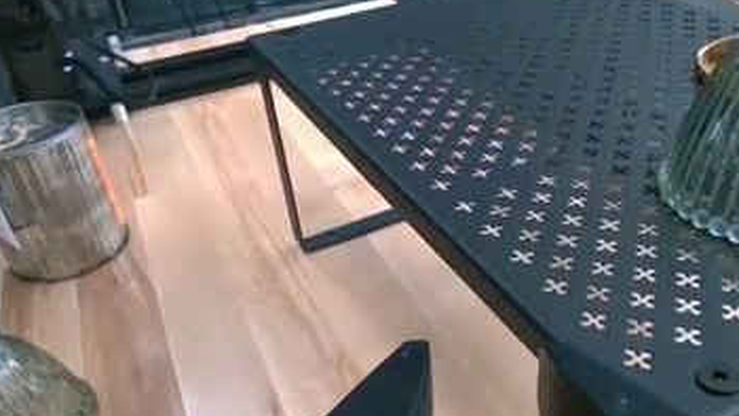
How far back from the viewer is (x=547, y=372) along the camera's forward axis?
0.094 metres

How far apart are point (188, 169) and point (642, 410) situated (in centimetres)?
52.4

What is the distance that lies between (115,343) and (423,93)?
0.754 ft

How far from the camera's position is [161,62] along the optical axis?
29.17 inches

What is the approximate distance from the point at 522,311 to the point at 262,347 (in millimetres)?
229

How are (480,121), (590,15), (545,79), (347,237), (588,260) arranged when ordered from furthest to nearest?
(347,237), (590,15), (545,79), (480,121), (588,260)

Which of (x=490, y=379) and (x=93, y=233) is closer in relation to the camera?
(x=490, y=379)

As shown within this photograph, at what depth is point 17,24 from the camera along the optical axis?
23.90 inches

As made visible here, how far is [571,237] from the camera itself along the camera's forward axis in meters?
0.198

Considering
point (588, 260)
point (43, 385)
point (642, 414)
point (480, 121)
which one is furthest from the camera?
point (43, 385)

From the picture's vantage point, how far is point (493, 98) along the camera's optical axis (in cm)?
28.8

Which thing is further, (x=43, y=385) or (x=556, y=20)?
(x=556, y=20)

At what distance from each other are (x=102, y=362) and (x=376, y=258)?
16.8 centimetres

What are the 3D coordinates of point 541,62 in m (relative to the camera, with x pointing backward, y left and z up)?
(-0.317, -0.081, 0.068)

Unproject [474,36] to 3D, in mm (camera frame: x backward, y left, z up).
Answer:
(-357, -55, 88)

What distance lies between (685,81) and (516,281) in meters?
0.155

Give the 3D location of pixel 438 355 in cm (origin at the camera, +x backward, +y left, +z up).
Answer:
(-35.4, -3.7, -7.8)

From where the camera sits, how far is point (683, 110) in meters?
0.258

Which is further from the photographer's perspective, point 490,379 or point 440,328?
point 440,328

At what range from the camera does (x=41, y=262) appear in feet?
1.462

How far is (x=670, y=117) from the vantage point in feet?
0.841

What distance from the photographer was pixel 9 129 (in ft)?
1.458

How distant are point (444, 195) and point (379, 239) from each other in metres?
0.226
